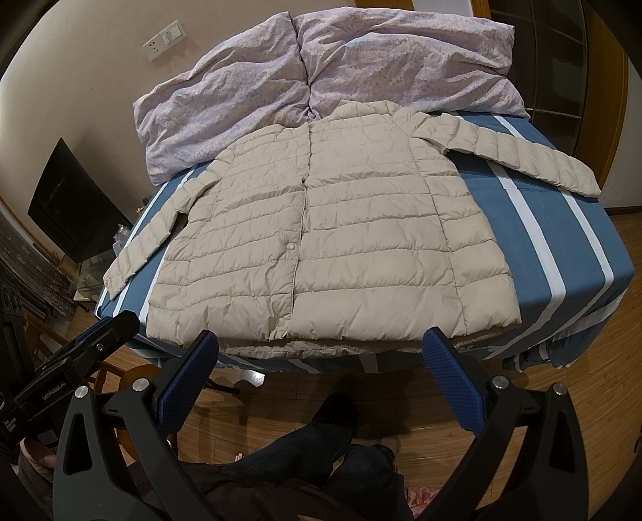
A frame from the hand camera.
(1) What is the distance between the camera and the spot at column 225, row 171? Tell me briefly.
Solution: Estimated at 522 millimeters.
(2) So is the spot at column 338, row 229 further from the camera than 600 millimeters, would you say? Return a boolean.
Solution: False
(3) If I'm looking through this camera, how far away is the spot at column 227, row 260? Tell me briefly.
Solution: 328 millimeters from the camera.
(4) Of the two, the spot at column 304, row 387 and the spot at column 502, row 160, which one is farther back? Answer in a sentence.
Solution: The spot at column 304, row 387 is farther.
(5) How far from the camera would you say the spot at column 330, row 261 is? Answer in a sentence.
Solution: It's 280 millimeters away.
(6) How much distance separates the camera from the spot at column 294, row 196? Tell me briefly.
Solution: 374 millimeters or so.
(7) How far is the spot at column 225, row 171 to the spot at column 304, row 387? Tell me briefly.
Solution: 908 millimeters
